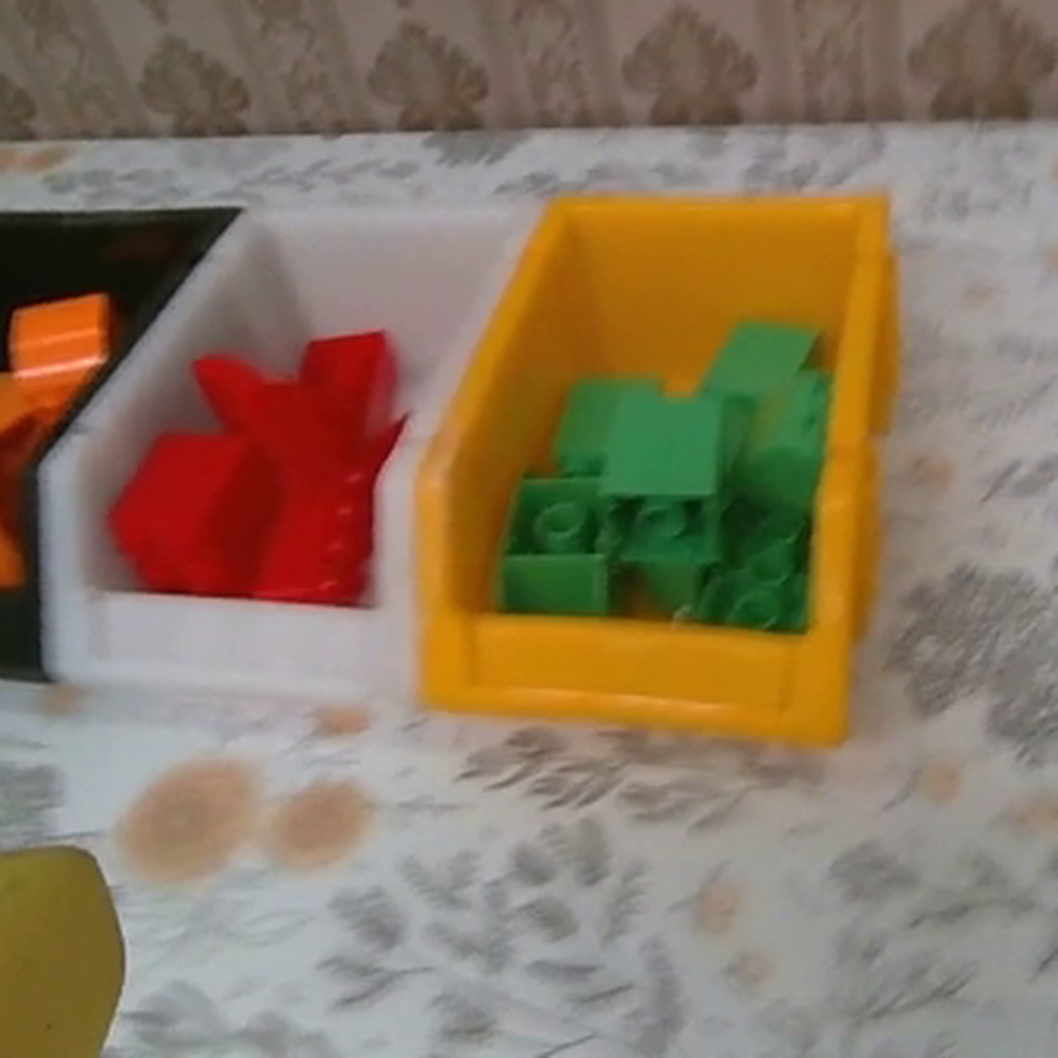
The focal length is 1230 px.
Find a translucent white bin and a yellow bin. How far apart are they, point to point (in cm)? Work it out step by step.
Translucent white bin: pixel (298, 277), depth ≈ 46.5 cm
Yellow bin: pixel (630, 286), depth ≈ 43.2 cm
Gap in the image plane ≈ 12.9 cm
Depth gap = 46.5 - 43.2 = 3.3 cm
Straight-line distance = √(gap in the image plane² + depth gap²) = √(12.9² + 3.3²) = 13.3 cm
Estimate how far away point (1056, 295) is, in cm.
47.7
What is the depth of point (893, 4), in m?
0.562
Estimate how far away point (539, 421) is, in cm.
39.5
